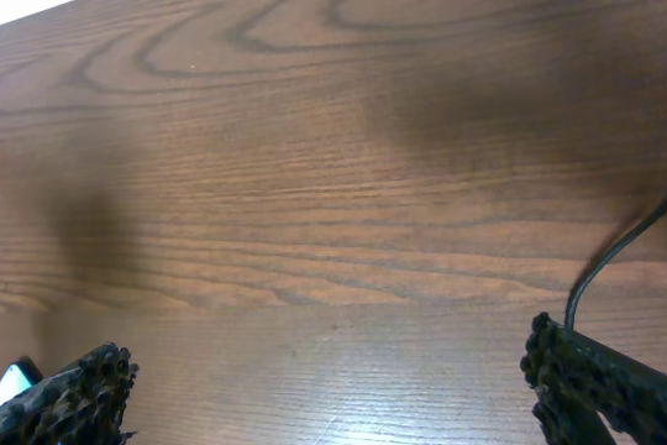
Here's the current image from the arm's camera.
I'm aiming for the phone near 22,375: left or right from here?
Left.
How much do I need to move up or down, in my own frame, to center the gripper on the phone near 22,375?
Down by 218 mm.
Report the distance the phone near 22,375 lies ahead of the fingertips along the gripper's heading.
About 207 mm.
